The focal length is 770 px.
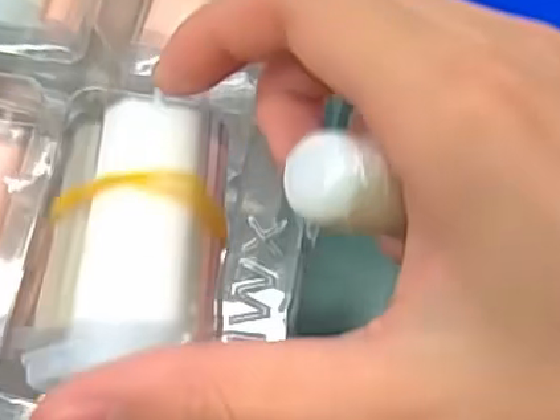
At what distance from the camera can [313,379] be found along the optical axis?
13.3cm

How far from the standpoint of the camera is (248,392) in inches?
5.19

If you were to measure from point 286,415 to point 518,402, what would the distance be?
0.129 ft

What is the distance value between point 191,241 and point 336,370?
0.05 m

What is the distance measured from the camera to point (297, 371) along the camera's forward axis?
0.437 feet

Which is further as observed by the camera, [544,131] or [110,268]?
[110,268]

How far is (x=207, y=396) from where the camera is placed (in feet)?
0.43

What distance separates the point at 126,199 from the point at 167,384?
46 mm

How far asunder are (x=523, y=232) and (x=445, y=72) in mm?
30

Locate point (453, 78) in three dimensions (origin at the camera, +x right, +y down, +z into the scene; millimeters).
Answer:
(29, -22, 125)

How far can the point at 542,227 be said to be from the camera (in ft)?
0.40

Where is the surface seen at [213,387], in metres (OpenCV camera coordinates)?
(-0.011, 0.030, 0.132)

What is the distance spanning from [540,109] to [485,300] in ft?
0.11

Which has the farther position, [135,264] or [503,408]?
[135,264]

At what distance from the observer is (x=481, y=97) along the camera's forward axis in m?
0.12

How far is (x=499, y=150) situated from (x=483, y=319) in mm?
29

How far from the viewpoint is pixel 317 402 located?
0.433ft

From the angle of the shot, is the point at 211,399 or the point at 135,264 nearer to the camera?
the point at 211,399

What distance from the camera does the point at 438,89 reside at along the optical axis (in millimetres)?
124

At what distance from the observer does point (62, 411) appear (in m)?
0.13

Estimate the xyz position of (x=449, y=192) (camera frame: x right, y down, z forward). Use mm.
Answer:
(28, -3, 125)
